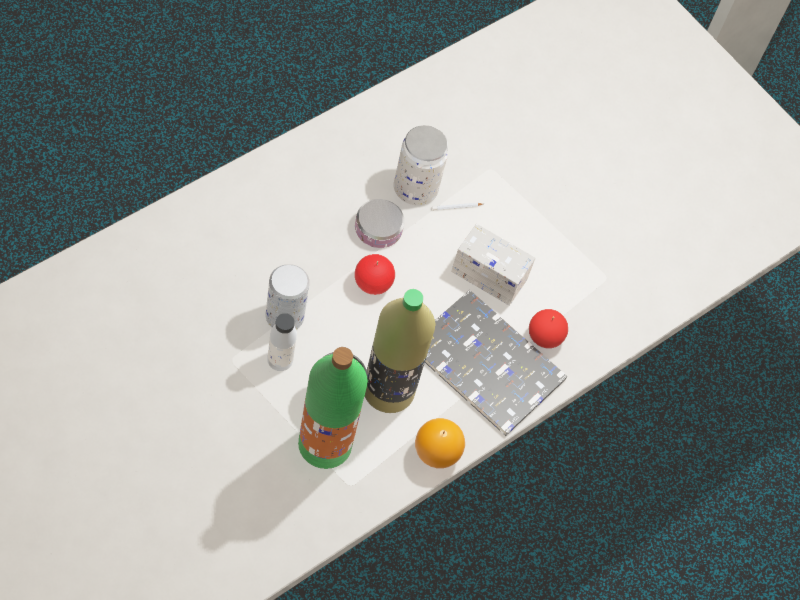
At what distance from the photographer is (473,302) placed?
2.74 meters

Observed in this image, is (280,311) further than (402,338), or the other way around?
(280,311)

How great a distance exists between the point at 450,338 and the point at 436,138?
0.35 meters

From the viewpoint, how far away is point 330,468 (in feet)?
8.42

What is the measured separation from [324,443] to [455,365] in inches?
12.05

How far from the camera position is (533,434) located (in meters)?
3.52

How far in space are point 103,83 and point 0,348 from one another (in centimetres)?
137.6

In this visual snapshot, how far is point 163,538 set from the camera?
247.4 centimetres

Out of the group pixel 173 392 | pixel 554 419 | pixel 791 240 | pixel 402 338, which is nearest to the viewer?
pixel 402 338

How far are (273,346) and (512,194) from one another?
1.869 feet

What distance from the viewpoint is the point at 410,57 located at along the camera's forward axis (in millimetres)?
3991

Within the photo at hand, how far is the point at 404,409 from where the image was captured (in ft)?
8.65

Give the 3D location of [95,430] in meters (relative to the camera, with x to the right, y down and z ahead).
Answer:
(-0.487, 0.209, 2.549)

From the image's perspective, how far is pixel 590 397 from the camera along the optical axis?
3579 millimetres

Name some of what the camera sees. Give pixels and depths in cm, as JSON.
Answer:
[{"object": "can", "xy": [287, 294], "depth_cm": 257.5}, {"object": "bottle", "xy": [399, 352], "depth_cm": 244.4}]

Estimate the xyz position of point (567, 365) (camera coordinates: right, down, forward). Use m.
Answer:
(0.285, 0.112, 2.715)

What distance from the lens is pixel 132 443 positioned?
8.353 ft

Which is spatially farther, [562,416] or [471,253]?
[562,416]
